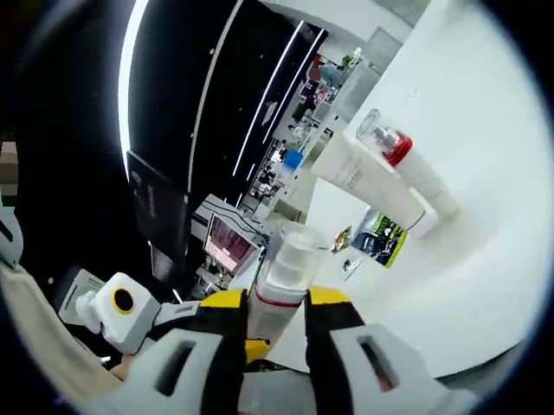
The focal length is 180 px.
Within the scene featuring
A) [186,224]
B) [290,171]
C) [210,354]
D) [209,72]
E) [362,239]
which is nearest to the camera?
[210,354]

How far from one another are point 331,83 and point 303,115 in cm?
153.6

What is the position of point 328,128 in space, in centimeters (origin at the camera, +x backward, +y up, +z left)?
(-215.8, 103.5, -69.8)

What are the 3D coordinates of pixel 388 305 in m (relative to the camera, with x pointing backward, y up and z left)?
(-0.187, -0.136, -0.155)

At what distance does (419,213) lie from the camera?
0.578ft

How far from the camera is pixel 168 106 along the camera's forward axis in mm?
1931

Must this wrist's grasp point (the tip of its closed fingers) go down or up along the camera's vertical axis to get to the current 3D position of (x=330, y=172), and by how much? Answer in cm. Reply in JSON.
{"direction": "up", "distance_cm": 9.3}

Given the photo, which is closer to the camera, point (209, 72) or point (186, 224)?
point (186, 224)

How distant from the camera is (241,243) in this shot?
69.9cm

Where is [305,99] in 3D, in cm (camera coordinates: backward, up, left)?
(-420.9, 287.2, -82.1)

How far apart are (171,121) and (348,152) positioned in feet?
9.366

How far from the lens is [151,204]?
0.619 m

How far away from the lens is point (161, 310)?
0.148 m

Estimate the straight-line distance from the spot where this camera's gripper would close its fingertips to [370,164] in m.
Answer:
0.142

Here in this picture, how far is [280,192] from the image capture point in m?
3.302

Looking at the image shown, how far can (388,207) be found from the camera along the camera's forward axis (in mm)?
186

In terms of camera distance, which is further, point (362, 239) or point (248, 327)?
point (362, 239)

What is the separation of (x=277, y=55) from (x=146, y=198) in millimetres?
4577

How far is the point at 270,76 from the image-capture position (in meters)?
3.783

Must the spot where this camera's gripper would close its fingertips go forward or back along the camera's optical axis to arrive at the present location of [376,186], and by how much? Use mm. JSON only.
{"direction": "forward", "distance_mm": 50}

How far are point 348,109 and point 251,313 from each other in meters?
1.302

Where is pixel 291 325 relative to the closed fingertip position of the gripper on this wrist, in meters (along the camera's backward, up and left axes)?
(-0.273, -0.255, -0.031)

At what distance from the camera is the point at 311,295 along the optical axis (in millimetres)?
93

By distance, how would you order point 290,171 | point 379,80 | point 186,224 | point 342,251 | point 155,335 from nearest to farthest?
point 155,335, point 342,251, point 186,224, point 379,80, point 290,171

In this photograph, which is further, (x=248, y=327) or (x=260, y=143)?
(x=260, y=143)

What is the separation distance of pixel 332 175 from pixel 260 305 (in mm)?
152

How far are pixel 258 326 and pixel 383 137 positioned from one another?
19.1cm
